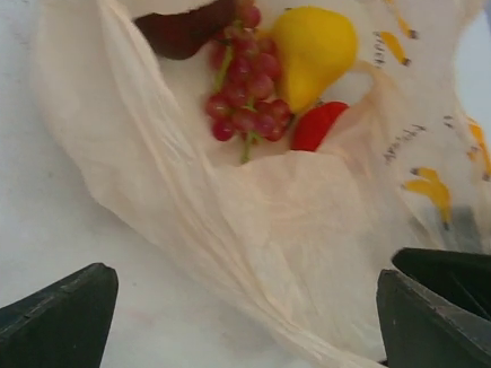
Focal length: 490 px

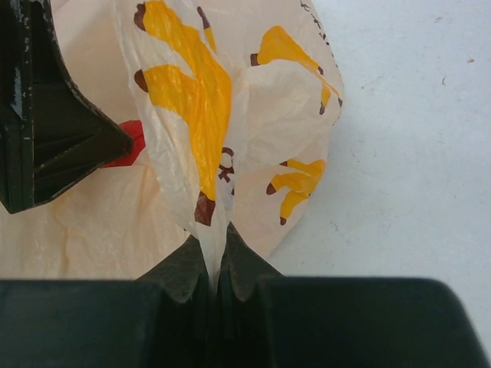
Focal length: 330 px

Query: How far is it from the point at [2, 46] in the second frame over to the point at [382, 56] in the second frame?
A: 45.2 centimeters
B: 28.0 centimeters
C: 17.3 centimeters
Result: B: 28.0 centimeters
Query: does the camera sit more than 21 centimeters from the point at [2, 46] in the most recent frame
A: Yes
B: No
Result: B: No
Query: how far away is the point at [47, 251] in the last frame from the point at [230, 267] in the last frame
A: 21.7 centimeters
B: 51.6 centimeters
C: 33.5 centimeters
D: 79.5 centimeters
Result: A: 21.7 centimeters
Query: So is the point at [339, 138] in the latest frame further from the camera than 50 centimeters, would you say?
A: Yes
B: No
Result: B: No
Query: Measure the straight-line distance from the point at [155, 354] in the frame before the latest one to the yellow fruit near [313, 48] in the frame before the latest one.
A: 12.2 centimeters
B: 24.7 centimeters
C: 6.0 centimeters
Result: B: 24.7 centimeters
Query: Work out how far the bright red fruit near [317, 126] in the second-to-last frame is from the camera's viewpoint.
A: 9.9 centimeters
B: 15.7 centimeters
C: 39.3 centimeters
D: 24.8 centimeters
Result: C: 39.3 centimeters
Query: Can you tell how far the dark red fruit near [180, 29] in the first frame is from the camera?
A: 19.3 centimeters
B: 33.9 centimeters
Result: B: 33.9 centimeters
